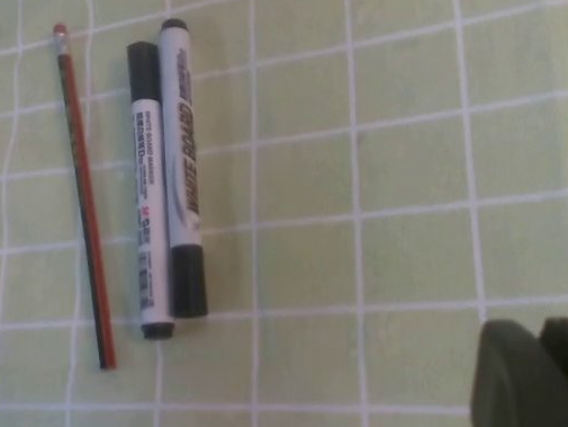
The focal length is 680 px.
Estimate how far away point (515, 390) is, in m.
0.091
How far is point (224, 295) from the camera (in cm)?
30.8
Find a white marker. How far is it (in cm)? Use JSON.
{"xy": [156, 321], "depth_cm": 30.1}
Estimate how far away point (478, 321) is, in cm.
26.5
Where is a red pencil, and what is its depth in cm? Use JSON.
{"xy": [99, 295], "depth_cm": 33.0}
